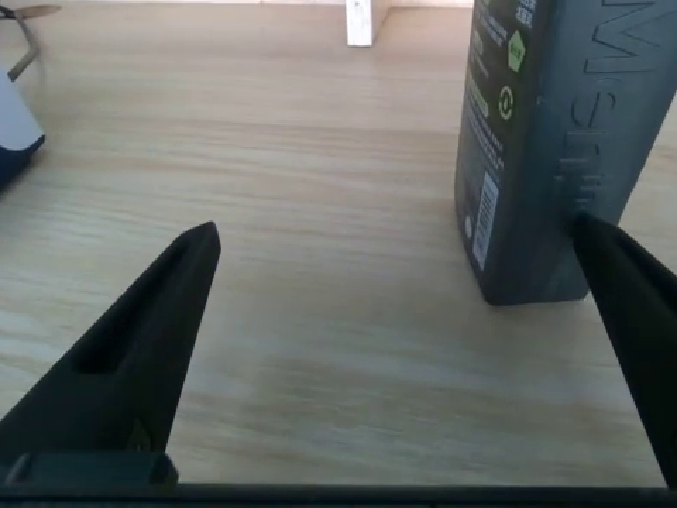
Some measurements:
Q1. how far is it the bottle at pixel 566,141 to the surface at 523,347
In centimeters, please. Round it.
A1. 7

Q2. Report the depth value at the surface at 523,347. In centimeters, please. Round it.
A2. 15

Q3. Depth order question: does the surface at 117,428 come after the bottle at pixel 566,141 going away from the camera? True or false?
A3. False

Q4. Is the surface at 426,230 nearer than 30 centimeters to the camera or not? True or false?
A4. True

